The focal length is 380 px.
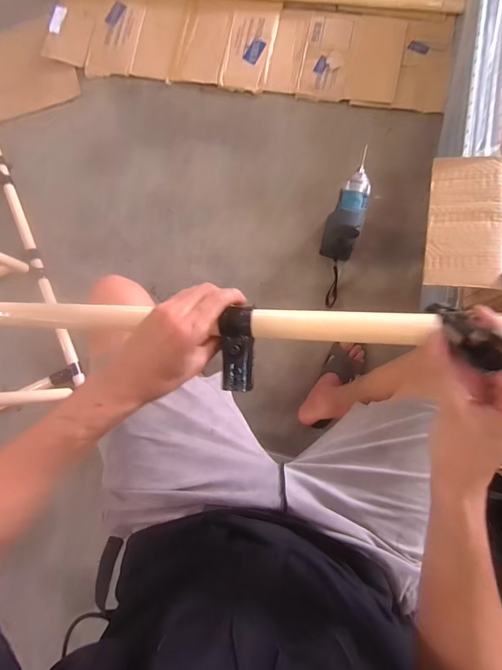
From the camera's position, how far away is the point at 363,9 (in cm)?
110.0

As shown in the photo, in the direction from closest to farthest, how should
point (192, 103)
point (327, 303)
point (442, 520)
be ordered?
point (442, 520) → point (327, 303) → point (192, 103)

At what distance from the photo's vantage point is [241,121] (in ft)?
3.518

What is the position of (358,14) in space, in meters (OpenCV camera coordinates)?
(0.304, -0.903, 1.093)

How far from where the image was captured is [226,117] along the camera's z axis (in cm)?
107.8

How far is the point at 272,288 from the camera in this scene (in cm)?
100.8

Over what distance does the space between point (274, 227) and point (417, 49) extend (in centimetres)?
63.8

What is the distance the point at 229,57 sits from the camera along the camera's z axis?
1087mm

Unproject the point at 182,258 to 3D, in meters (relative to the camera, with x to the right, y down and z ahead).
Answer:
(-0.189, -0.208, 1.034)

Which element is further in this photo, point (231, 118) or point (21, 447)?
point (231, 118)

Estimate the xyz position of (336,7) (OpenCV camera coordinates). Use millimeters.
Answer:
(242, -932, 1103)

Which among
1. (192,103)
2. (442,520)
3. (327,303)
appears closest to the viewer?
(442,520)

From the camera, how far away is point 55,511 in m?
0.930

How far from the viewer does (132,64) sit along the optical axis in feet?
3.655

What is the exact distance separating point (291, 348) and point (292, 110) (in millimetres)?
668

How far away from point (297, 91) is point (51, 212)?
758mm

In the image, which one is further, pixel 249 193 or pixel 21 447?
pixel 249 193

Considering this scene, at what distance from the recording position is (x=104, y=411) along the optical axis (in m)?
0.330

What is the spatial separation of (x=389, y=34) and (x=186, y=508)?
1301 mm

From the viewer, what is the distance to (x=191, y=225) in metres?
1.044

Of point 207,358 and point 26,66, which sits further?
point 26,66

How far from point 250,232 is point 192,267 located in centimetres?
18.3

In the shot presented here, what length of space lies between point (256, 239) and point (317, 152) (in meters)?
0.285
